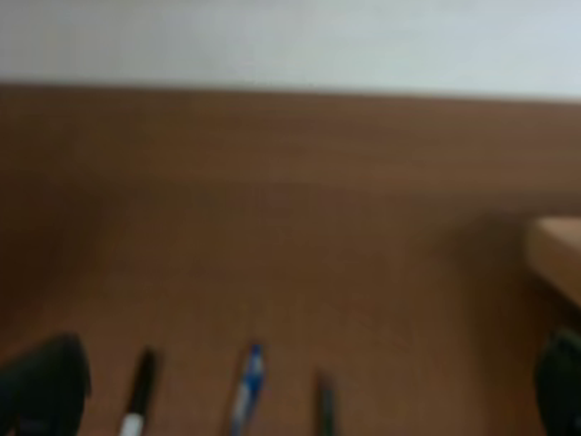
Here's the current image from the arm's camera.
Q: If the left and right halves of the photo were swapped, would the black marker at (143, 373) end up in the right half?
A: yes
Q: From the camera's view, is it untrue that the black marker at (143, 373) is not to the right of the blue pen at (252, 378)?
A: no
